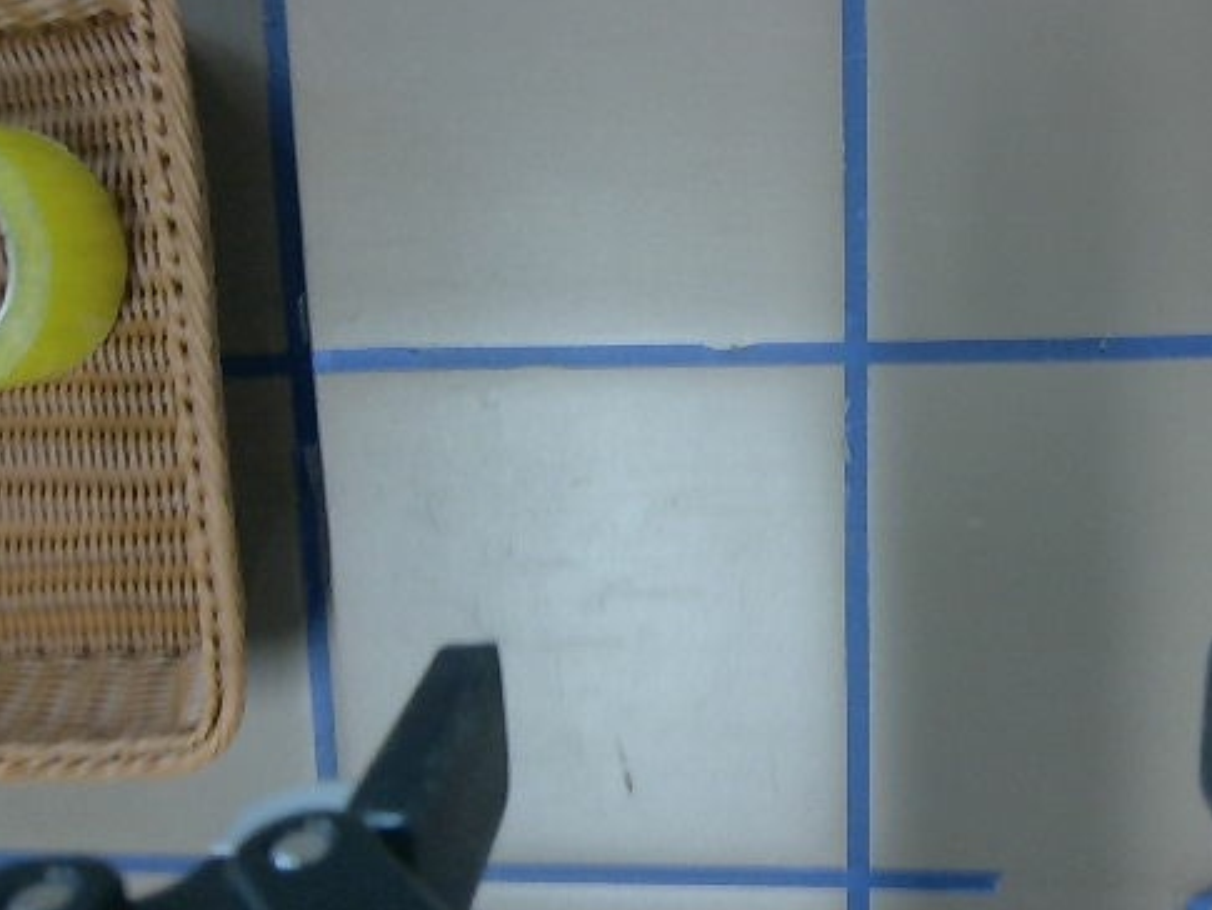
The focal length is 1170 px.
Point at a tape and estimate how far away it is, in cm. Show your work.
Location: (56, 216)
Edge pixels: (37, 136), (37, 381)
Apparent span = 381 - 136 = 245 px
True span ~ 9.7 cm
Distance = focal length * true span / apparent span = 1170 * 9.7 / 245 = 46.3 cm
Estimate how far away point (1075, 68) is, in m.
0.463
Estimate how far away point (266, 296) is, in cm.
49.7
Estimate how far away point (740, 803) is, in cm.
51.6
